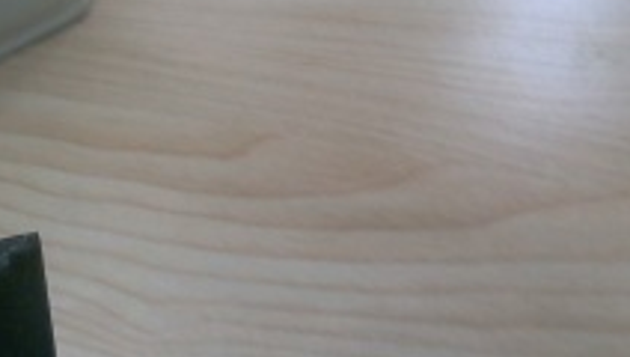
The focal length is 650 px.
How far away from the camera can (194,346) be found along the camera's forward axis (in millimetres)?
164

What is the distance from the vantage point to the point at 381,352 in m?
0.16

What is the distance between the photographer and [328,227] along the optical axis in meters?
0.19

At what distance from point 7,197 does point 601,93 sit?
194mm

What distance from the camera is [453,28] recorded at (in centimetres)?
24.1

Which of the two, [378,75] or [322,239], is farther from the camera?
[378,75]

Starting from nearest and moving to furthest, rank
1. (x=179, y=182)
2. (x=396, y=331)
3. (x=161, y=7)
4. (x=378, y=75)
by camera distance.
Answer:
(x=396, y=331) → (x=179, y=182) → (x=378, y=75) → (x=161, y=7)

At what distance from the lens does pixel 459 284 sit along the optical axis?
0.17m

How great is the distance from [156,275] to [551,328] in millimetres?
106

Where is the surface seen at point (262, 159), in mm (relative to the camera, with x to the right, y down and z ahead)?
(-16, -6, 204)

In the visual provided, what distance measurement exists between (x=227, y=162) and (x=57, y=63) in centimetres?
8.6

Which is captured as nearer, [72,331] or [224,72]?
[72,331]

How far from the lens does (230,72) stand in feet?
0.76

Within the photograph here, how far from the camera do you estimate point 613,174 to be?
0.19m

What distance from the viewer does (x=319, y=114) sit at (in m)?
0.21

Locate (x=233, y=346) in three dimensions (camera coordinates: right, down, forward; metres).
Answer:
(-0.021, 0.043, 0.163)

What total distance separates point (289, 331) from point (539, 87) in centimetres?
11.9

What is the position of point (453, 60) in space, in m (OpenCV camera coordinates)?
(0.048, -0.041, 0.229)

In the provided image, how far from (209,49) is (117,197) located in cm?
7.2

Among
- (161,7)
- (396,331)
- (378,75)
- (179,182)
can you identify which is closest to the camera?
(396,331)

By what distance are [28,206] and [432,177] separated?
0.407 ft

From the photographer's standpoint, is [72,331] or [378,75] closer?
[72,331]

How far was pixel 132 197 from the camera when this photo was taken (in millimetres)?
197
